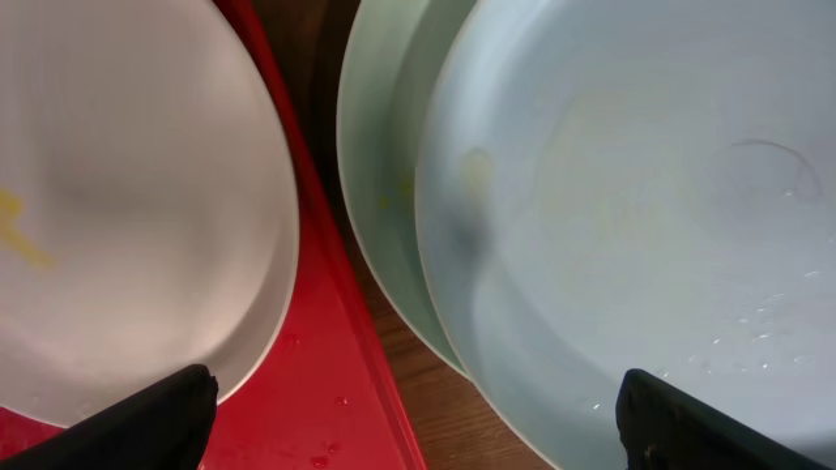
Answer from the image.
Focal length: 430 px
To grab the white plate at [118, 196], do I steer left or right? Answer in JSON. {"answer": "left"}
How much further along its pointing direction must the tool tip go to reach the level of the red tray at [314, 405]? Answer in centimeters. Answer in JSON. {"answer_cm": 5.7}
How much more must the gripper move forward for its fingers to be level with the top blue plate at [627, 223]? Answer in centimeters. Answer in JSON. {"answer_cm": 5.5}
